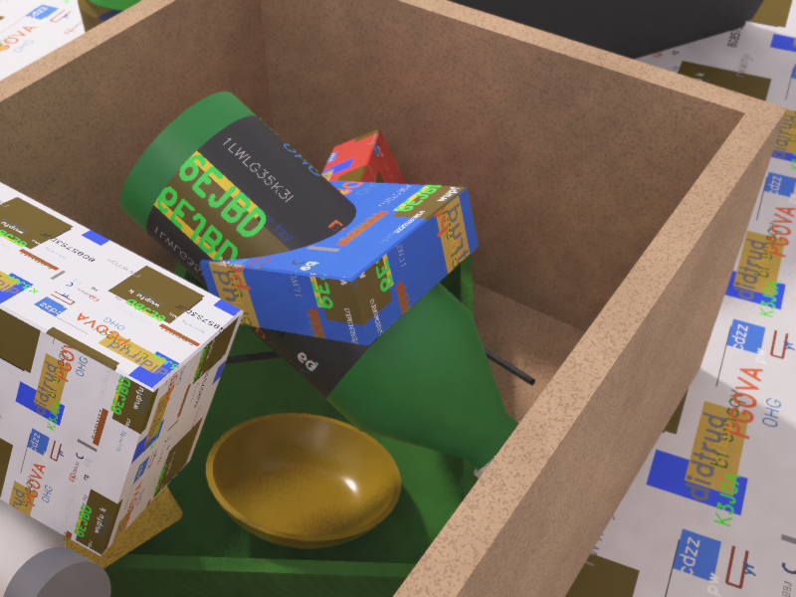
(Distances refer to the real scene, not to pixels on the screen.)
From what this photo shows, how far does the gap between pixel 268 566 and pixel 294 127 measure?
0.284 metres

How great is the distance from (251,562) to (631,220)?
246 millimetres

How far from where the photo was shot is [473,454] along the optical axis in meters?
0.388

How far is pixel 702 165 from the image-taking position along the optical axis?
0.441 m

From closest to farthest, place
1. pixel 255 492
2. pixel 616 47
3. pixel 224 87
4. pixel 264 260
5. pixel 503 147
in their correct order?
pixel 264 260
pixel 255 492
pixel 503 147
pixel 224 87
pixel 616 47

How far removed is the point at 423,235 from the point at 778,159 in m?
0.404

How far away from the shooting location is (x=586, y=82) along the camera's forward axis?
17.71 inches

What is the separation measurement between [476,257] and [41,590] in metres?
0.338

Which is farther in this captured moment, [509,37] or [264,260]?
[509,37]

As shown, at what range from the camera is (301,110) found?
0.576 metres

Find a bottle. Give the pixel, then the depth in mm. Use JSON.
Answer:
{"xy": [285, 206], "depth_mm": 374}

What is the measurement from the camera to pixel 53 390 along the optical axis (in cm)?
28.3

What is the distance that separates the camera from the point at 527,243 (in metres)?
0.534

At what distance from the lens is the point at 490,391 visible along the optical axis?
0.386 metres

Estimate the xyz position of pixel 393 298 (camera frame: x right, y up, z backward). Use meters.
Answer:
(-0.002, 0.000, -0.358)

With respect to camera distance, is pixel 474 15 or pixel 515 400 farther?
pixel 515 400

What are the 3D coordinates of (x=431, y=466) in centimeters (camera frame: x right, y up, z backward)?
(1.7, -8.4, -48.1)

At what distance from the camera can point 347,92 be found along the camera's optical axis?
0.544 metres
